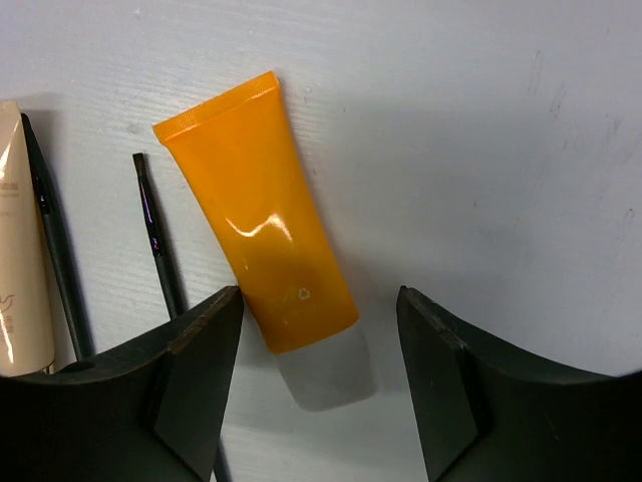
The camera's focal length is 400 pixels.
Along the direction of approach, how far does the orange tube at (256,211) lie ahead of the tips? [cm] It's 1.1 centimeters.
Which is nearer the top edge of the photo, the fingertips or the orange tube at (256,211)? The orange tube at (256,211) is closer to the top edge than the fingertips.
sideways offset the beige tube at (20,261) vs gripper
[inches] I'd say 4.2 inches left.
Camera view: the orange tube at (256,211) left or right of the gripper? Left for the orange tube at (256,211).
